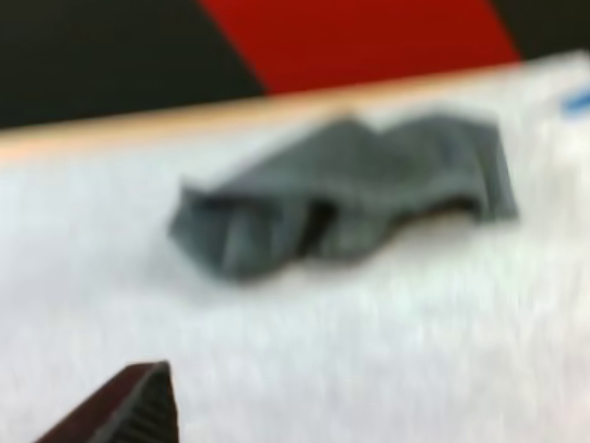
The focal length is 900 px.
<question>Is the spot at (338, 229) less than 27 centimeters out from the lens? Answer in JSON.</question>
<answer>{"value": false}</answer>
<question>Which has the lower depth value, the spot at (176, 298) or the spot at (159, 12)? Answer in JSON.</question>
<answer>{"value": "spot at (176, 298)"}</answer>
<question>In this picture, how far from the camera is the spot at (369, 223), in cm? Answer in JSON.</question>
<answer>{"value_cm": 57.5}</answer>
